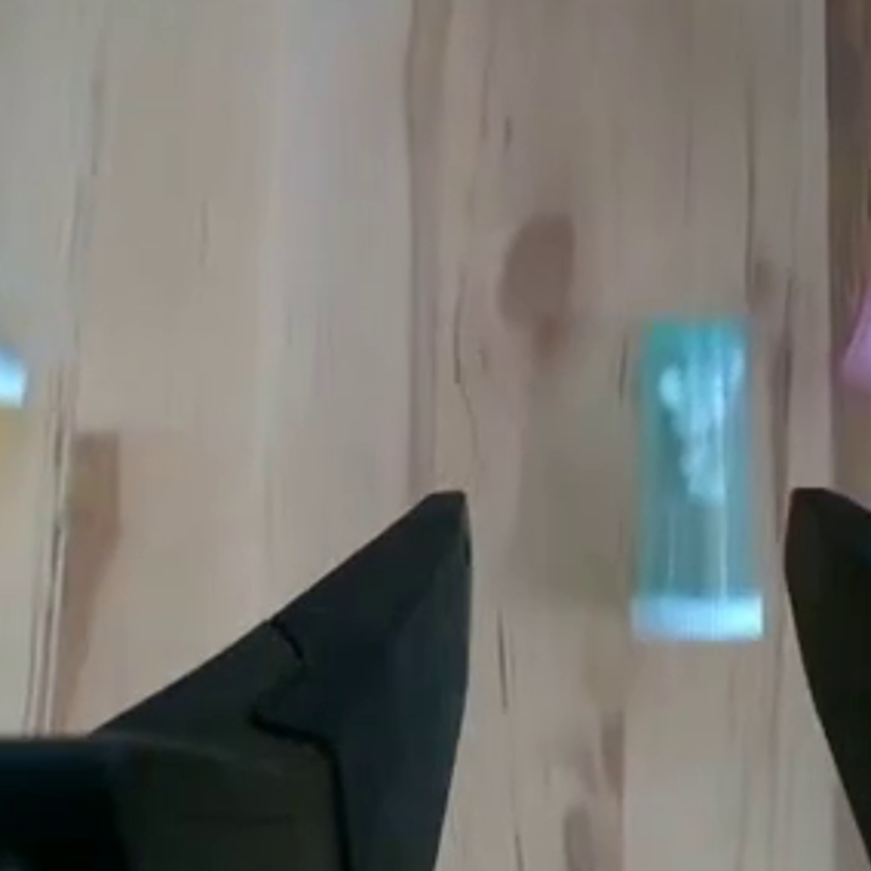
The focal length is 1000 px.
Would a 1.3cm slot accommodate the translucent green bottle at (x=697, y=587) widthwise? Nope
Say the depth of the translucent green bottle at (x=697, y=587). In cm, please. That's 20.7cm.
